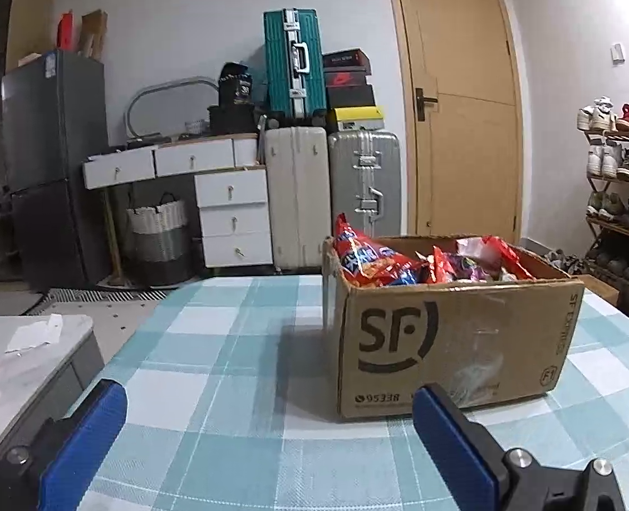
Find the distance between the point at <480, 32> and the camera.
2075 mm
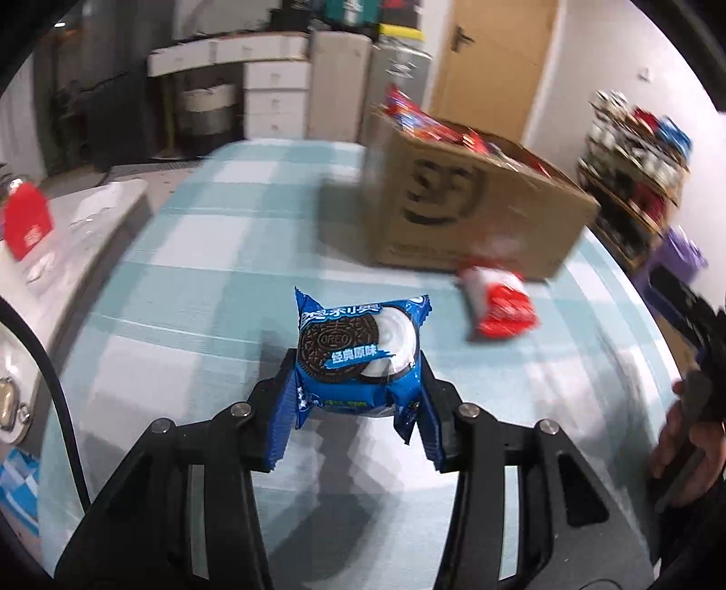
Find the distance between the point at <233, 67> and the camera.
1247 mm
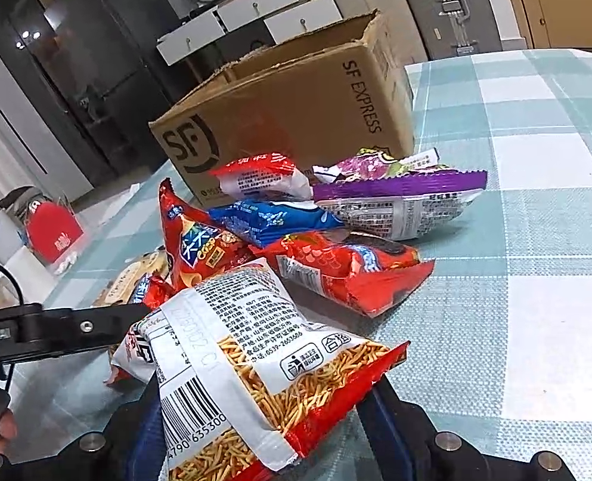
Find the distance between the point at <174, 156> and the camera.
344 mm
